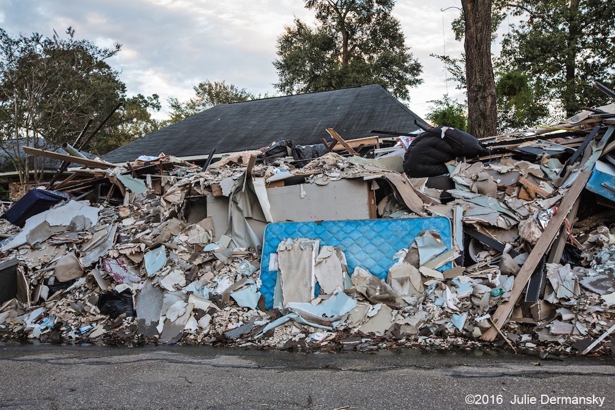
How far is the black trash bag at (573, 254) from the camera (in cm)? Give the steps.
Opposite edges: (571, 244), (571, 265)
Real size ≈ 21.8 cm
Apparent size = 265 - 244 = 21 px
Focal length ≈ 450 px
Depth = focal length × real size / apparent size = 450 × 21.8 / 21 = 467.1 cm
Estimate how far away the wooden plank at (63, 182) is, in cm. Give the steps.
Opposite edges: (53, 189), (76, 173)
Real size ≈ 45.8 cm
Apparent size = √((76 - 53)² + (189 - 173)²) = 28 px
Depth = focal length × real size / apparent size = 450 × 45.8 / 28 = 736.1 cm
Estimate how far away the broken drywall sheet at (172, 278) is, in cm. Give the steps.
Opposite edges: (161, 287), (184, 275)
Real size ≈ 29.7 cm
Apparent size = √((184 - 161)² + (287 - 275)²) = 26 px
Depth = focal length × real size / apparent size = 450 × 29.7 / 26 = 514.0 cm
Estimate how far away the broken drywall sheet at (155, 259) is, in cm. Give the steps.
Opposite edges: (163, 246), (147, 276)
Real size ≈ 40.8 cm
Apparent size = √((163 - 147)² + (276 - 246)²) = 34 px
Depth = focal length × real size / apparent size = 450 × 40.8 / 34 = 540.0 cm
